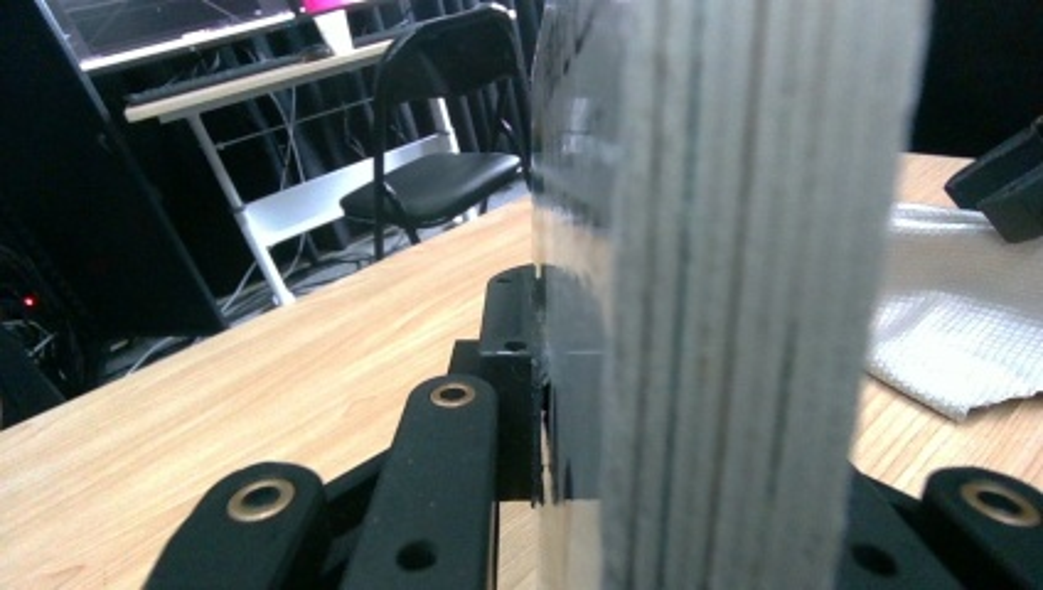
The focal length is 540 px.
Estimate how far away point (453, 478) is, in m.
0.07
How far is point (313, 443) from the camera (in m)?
0.30
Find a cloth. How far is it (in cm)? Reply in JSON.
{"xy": [958, 325], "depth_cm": 24.6}
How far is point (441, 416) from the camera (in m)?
0.08
